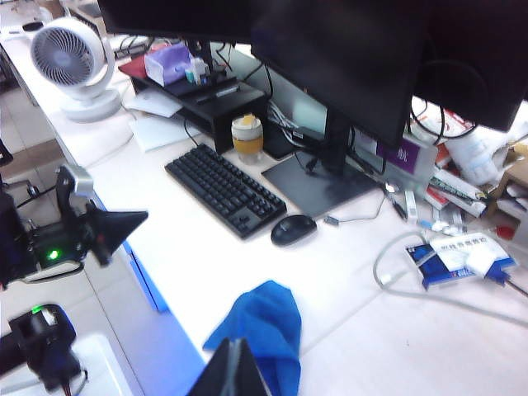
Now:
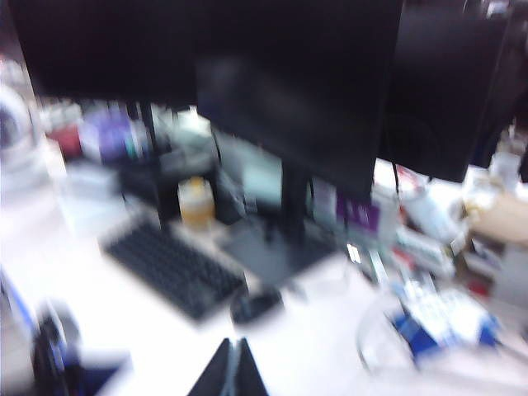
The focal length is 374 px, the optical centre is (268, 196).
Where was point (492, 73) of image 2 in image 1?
out of view
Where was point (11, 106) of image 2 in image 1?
[88, 41]
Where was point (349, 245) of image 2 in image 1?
[386, 183]
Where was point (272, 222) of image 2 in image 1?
[316, 159]
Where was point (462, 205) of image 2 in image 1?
[509, 151]
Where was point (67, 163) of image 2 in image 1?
[137, 95]
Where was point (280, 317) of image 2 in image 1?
[313, 242]
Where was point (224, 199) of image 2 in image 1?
[274, 134]
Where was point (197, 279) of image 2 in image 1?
[245, 206]
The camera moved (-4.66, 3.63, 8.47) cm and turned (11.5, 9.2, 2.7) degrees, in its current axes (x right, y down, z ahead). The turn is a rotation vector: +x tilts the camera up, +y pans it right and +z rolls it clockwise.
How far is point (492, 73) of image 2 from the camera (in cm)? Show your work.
In image 1: out of view, so can't triangulate
Depth ≈ 65.4 cm
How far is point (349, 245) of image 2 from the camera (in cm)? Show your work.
In image 1: (386, 183)
Lens distortion: small
With the camera's turn undone = (386, 183) rotated by (-11.5, -9.2, -2.7) degrees = (324, 254)
Parallax in x = 324 - 349 = -25 px
Pixels from centre = 324 - 268 = 56 px
Depth = (focal length · move right - pixels from centre · move ahead) / parallax = (374 · (-4.66) - 56 · 8.47) / (-25) = (-1742.84 - 474.32) / (-25) = -2217.16 / (-25) = 88.7 cm
